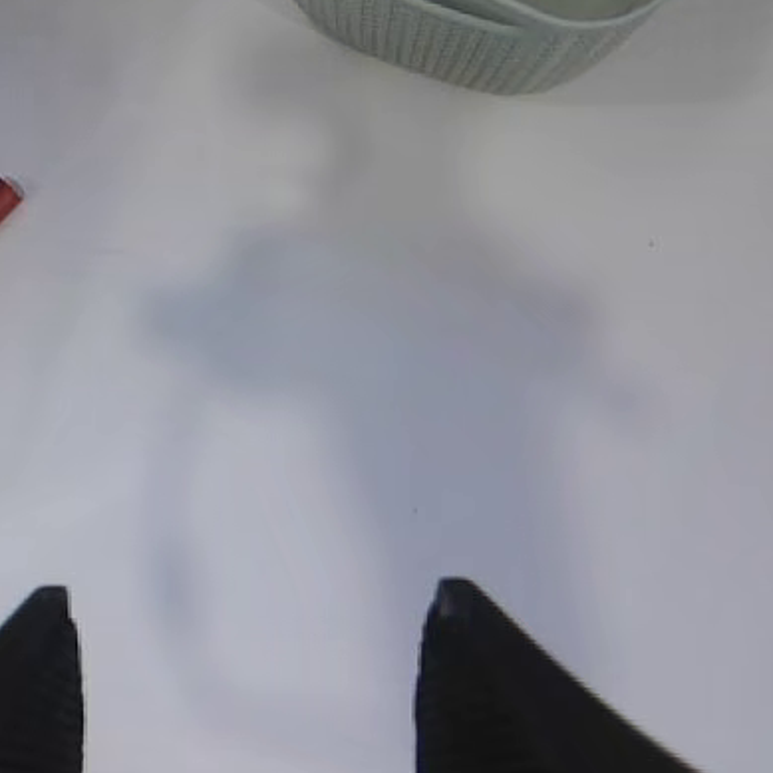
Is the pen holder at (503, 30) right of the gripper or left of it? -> Right
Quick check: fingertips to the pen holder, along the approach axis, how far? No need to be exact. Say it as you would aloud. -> Ten inches
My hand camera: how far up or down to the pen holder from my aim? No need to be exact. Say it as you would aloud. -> Two inches up
